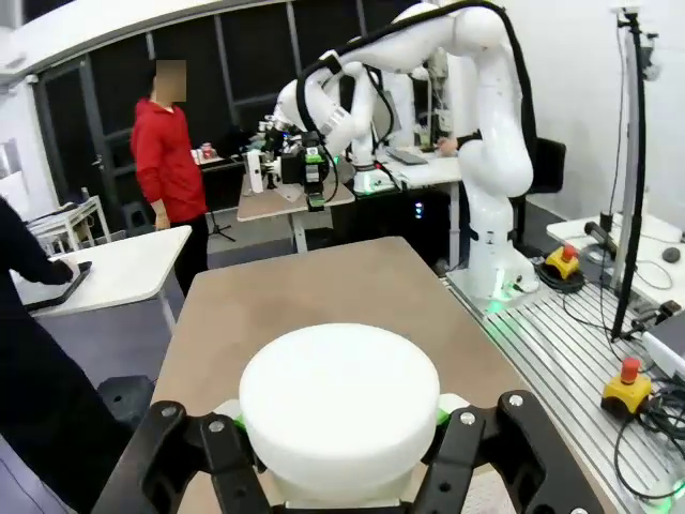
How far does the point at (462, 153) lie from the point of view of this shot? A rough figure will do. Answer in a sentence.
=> The camera sees the point at (462, 153) at a depth of 91 cm.
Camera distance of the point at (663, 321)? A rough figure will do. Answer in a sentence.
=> The point at (663, 321) sits 67 cm from the camera.
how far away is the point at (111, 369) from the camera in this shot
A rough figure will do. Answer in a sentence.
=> The point at (111, 369) is at a depth of 211 cm.
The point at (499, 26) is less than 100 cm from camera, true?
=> Yes
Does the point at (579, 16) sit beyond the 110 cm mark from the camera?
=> Yes
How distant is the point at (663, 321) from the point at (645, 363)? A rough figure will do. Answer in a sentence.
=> The actual distance between the point at (645, 363) and the point at (663, 321) is close to 12 cm.
